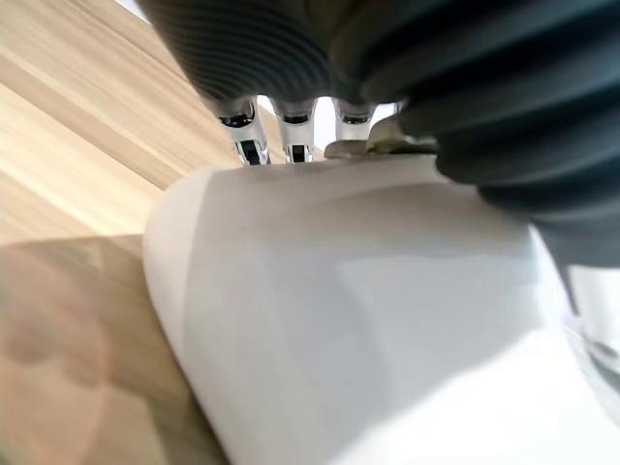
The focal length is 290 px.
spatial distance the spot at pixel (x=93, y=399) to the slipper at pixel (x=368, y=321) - 71 mm
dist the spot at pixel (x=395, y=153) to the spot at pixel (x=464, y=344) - 49 mm
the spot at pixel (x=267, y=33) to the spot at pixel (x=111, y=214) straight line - 88 mm
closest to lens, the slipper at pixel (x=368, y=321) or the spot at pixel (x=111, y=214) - the slipper at pixel (x=368, y=321)
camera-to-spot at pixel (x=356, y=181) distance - 76 mm
